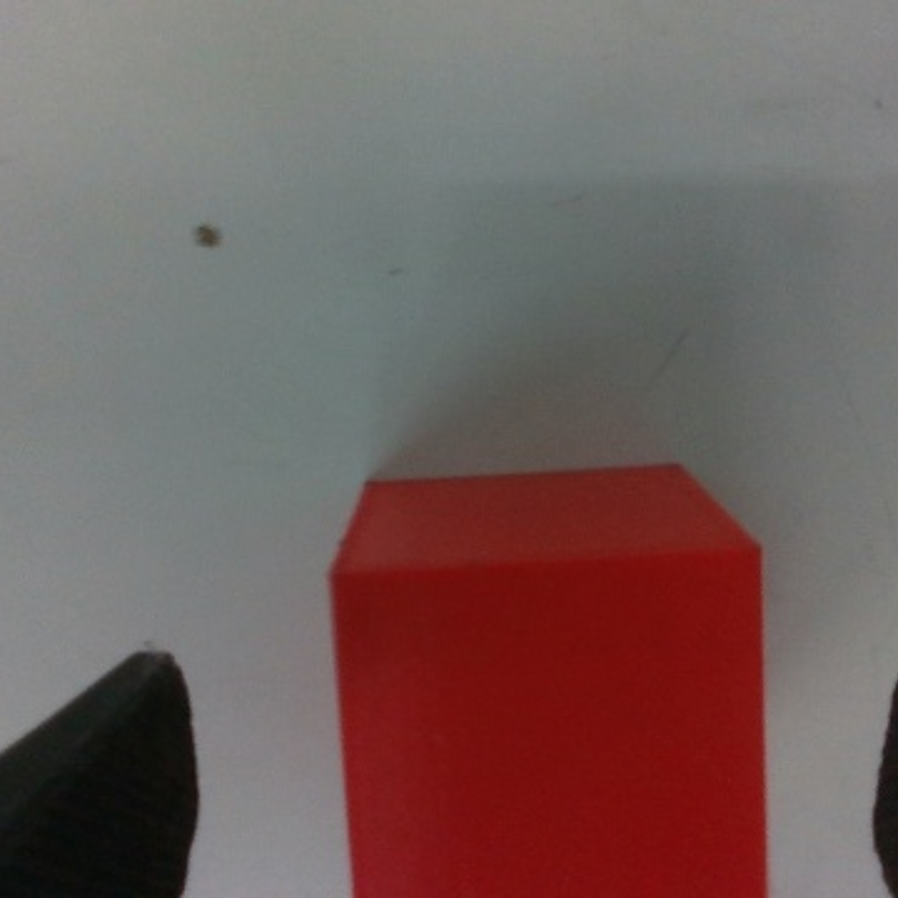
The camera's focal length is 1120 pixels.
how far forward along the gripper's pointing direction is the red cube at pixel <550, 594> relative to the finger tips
0.7 cm.
